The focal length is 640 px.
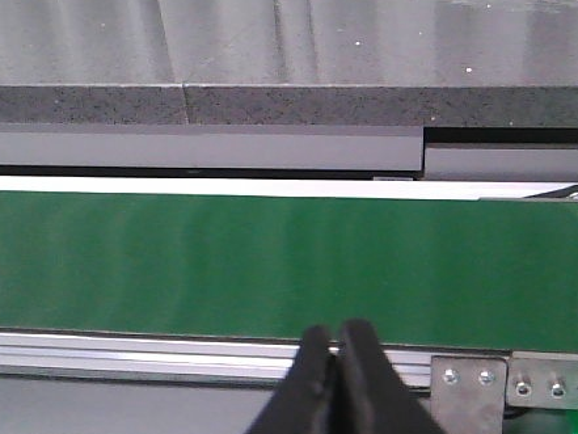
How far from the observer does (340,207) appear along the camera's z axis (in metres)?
0.419

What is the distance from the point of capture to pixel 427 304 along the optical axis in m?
0.322

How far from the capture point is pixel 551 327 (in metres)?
0.299

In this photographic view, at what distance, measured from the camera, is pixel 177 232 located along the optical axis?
1.327 feet

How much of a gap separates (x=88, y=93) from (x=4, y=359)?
0.338m

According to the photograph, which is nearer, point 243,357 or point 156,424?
point 243,357

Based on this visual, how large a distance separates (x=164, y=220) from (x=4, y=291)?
0.101 metres

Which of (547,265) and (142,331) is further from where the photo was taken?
(547,265)

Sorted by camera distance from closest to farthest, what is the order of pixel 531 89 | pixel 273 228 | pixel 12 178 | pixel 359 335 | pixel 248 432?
pixel 248 432 < pixel 359 335 < pixel 273 228 < pixel 531 89 < pixel 12 178

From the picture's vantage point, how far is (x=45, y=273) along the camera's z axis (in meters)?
0.372

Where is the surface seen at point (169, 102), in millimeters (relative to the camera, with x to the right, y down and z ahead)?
(-110, -106, 606)

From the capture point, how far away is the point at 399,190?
59.8 cm

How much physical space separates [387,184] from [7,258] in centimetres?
34.4

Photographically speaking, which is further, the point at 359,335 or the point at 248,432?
the point at 359,335

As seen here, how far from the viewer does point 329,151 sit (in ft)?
2.029

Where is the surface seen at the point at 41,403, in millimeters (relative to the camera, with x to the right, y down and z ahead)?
(-140, 105, 383)

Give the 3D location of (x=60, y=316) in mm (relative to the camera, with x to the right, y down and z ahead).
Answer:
(-113, 49, 334)

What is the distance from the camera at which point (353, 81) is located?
0.580 m

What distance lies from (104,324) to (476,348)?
0.586 ft

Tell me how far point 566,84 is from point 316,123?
0.728 ft

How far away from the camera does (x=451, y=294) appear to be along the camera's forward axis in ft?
1.079

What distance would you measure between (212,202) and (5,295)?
138mm

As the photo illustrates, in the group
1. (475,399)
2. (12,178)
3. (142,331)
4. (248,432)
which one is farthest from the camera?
(12,178)
